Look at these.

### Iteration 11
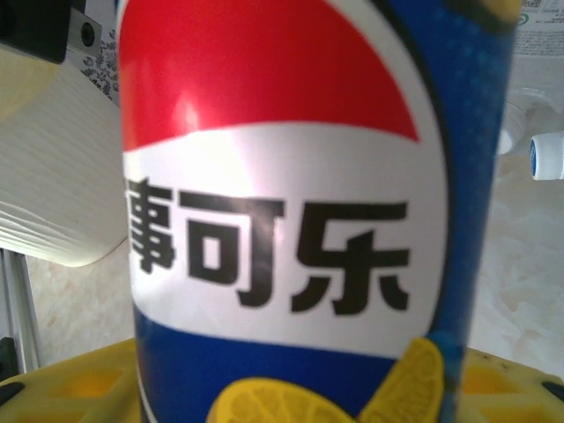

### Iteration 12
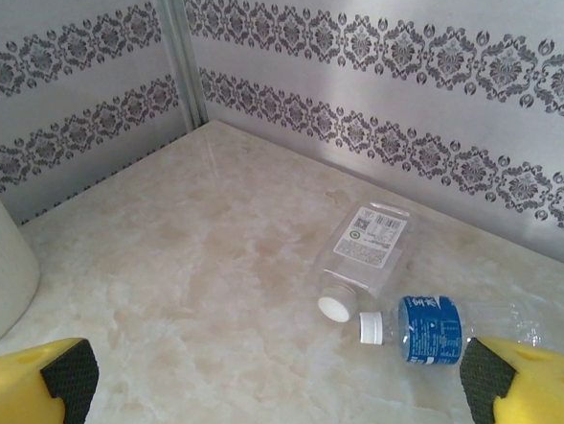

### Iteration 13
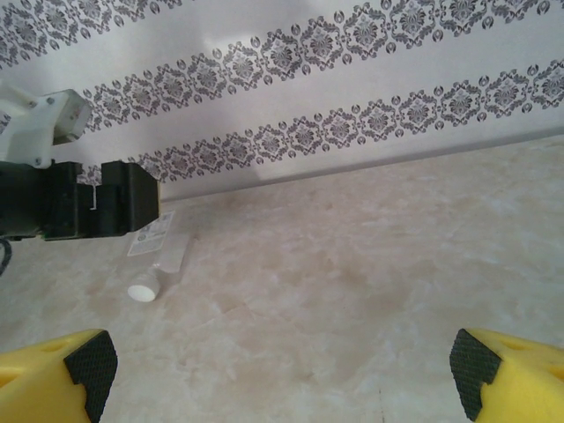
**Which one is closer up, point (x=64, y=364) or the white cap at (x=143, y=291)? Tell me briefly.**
Point (x=64, y=364) is closest.

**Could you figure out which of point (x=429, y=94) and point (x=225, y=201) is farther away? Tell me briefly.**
Point (x=225, y=201), I'd say.

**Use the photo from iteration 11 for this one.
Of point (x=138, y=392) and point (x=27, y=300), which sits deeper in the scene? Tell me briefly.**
That's point (x=27, y=300).

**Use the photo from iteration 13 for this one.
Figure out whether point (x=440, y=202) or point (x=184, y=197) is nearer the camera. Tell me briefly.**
It's point (x=440, y=202).

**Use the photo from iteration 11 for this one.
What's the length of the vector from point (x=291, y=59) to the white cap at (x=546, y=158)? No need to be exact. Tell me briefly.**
About 9 in.

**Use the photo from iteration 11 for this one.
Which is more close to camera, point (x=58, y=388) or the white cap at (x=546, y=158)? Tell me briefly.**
It looks like point (x=58, y=388) is nearer.

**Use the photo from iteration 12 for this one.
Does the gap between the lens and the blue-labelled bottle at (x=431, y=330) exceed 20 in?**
No.

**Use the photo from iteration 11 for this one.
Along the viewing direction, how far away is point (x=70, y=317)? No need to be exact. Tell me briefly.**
It's roughly 17 in from the lens.

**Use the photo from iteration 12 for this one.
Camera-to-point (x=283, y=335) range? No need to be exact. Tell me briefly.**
About 16 in.

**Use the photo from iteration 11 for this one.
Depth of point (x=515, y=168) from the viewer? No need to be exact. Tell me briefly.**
Roughly 10 in.

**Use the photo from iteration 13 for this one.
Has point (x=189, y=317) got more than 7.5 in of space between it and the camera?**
Yes.

